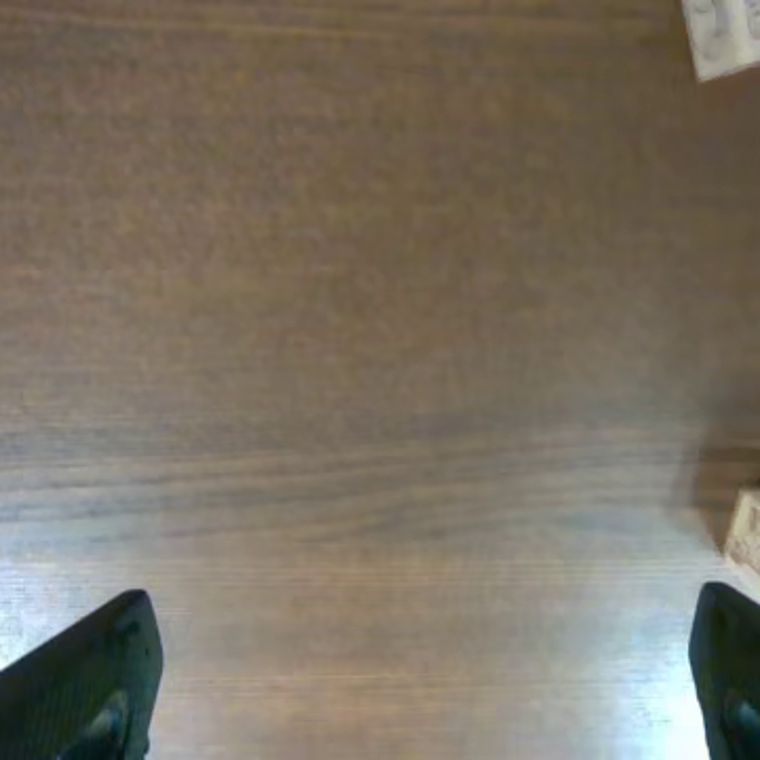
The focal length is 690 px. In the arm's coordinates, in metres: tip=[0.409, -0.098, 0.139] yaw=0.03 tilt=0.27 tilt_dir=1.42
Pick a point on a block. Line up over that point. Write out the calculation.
Block: at (746, 32)
Going straight down, the gripper lands at: (407, 397)
Error right in the image: about 0.094 m
Error up in the image: about 0.112 m
Image right, in the arm's axes = (cos(yaw), sin(yaw)) = (cos(0.03), sin(0.03)) = (1.000, 0.030)
Image up, in the arm's axes = (-sin(yaw), cos(yaw)) = (-0.030, 1.000)
Move = error right * image right + error up * image up = 0.094 * (1.000, 0.030) + 0.112 * (-0.030, 1.000) = (0.091, 0.115) m
Goal = tip + move = (0.409, -0.098) + (0.091, 0.115) = (0.500, 0.017) m
Length of the move = sqrt(0.091^2 + 0.115^2) = 0.147 m
Lined up to begin with (within 0.02 m)? 0.147 >= 0.02, so no
